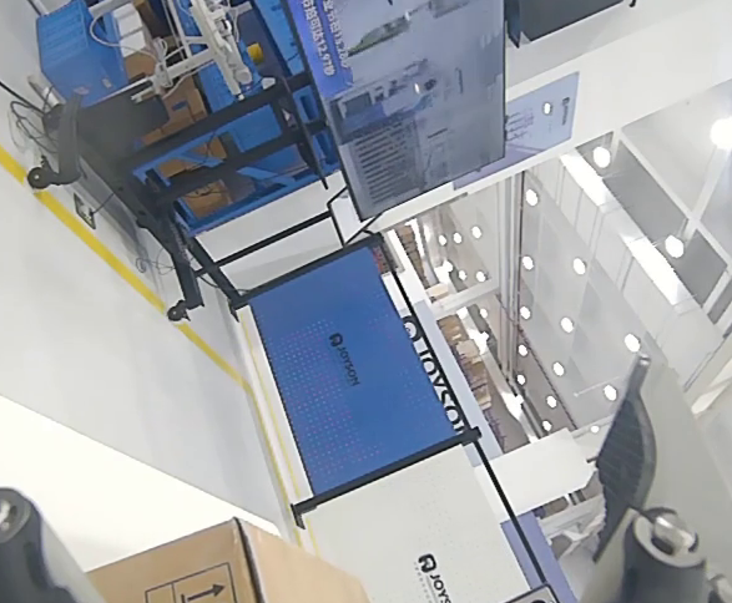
the spot at (1,269) camera distance (m) = 1.63
the spot at (404,350) depth (m) = 3.62
nearest pick (the spot at (501,596), the spot at (577,94)) = spot at (501,596)
distance the spot at (212,341) to the spot at (501,596) (m) = 2.02
the spot at (23,366) vs the spot at (292,175) nearer = spot at (23,366)
estimated depth of the spot at (212,341) (m) = 3.31
